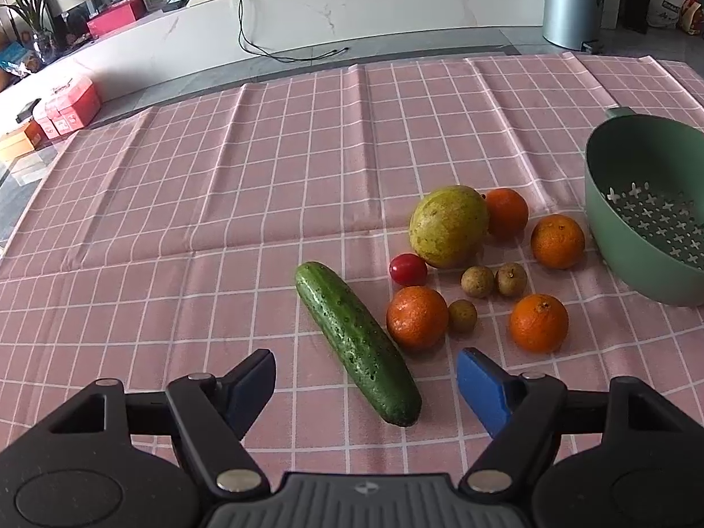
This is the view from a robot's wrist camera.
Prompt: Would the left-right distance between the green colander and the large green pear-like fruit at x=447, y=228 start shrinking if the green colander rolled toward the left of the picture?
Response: yes

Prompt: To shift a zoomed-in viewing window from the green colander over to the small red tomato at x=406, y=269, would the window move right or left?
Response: left

